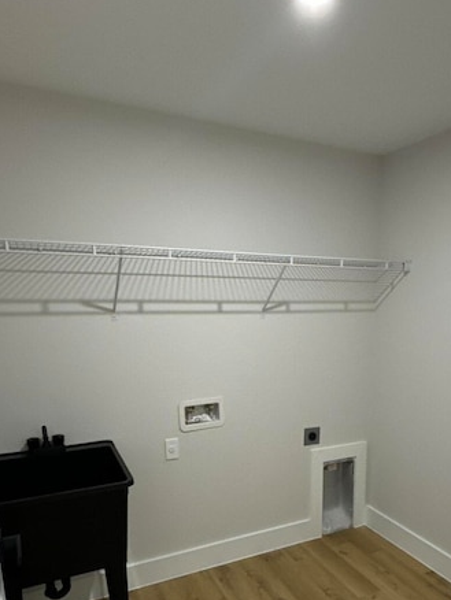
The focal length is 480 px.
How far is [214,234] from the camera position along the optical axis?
248 centimetres

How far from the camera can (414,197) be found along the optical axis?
2.62 m

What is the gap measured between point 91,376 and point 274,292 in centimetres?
100

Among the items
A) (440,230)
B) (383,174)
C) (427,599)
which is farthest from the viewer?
(383,174)

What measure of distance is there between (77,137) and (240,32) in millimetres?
915

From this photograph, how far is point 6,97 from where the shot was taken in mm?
2210

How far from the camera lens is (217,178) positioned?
2.50m

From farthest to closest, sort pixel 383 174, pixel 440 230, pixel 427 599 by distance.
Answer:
pixel 383 174, pixel 440 230, pixel 427 599

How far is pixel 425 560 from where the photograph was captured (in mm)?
2313

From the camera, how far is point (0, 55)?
1.95m

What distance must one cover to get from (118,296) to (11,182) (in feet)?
1.86

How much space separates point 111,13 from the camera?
162 centimetres

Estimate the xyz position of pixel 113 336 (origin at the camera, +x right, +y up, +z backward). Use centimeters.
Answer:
(-50, -20, -232)

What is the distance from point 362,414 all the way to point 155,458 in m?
1.30

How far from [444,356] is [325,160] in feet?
3.99

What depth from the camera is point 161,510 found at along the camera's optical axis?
2369mm

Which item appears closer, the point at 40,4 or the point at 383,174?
the point at 40,4

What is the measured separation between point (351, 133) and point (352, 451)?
1.75 metres

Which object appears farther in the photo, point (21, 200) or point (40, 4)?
point (21, 200)

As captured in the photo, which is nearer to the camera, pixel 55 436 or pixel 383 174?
pixel 55 436

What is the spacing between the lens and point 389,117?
7.41 ft

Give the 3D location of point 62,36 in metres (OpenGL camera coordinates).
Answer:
(-0.47, 0.75, -1.78)

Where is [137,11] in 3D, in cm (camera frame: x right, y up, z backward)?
(-22, 75, -160)
